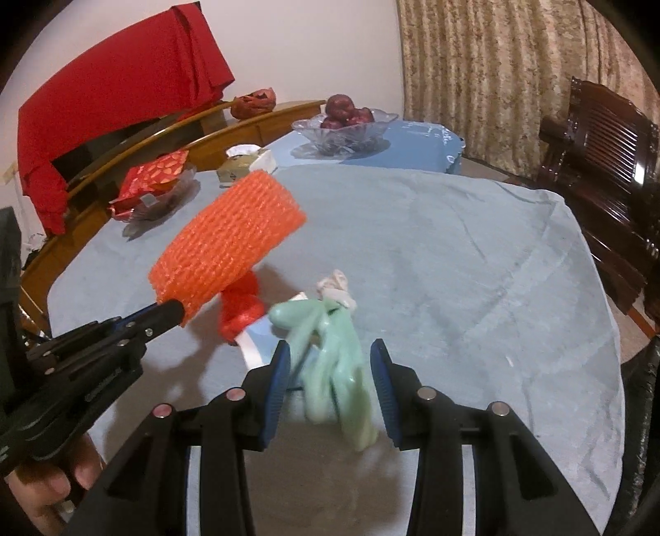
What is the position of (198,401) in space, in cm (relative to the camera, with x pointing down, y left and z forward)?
(11.1, 12.2, 19.2)

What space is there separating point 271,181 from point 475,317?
0.22m

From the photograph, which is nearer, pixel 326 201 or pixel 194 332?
pixel 194 332

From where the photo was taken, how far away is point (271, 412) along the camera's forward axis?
75 millimetres

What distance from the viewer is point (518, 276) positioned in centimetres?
23.1

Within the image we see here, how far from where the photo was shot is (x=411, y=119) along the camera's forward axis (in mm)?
2035

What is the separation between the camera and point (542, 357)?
16.4cm

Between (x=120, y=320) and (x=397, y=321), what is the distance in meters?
0.22

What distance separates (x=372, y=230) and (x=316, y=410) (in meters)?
0.24

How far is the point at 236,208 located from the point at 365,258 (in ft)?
0.53

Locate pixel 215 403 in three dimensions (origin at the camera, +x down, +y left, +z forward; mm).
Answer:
(40, 37, 69)

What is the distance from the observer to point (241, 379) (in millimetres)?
206

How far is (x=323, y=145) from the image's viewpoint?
0.55 m

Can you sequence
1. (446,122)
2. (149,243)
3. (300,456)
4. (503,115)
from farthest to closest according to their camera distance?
(446,122)
(503,115)
(149,243)
(300,456)

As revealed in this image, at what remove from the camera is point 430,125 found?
75.2cm

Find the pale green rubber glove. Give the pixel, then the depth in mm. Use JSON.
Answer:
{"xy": [334, 363], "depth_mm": 163}

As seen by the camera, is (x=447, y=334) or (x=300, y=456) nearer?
(x=300, y=456)

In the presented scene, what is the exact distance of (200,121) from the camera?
3.007ft
